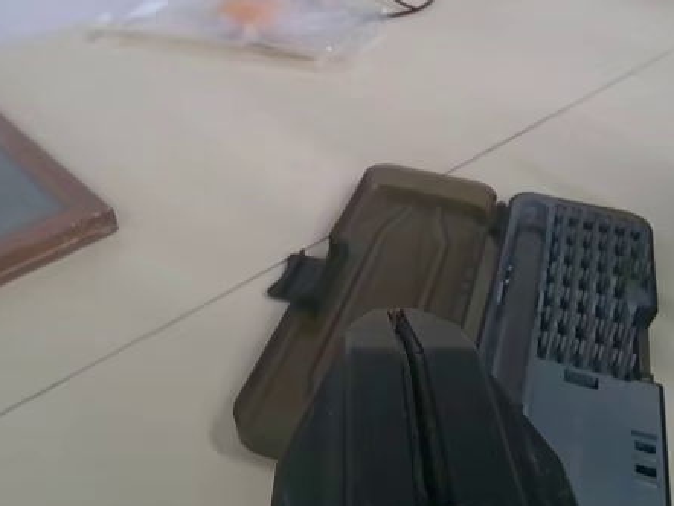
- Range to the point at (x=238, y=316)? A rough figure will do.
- Around 28 cm
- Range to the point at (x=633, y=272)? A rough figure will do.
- Around 29 cm
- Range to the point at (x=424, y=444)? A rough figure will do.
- Around 6 cm
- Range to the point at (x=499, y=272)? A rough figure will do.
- Around 29 cm
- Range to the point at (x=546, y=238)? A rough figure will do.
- Around 30 cm
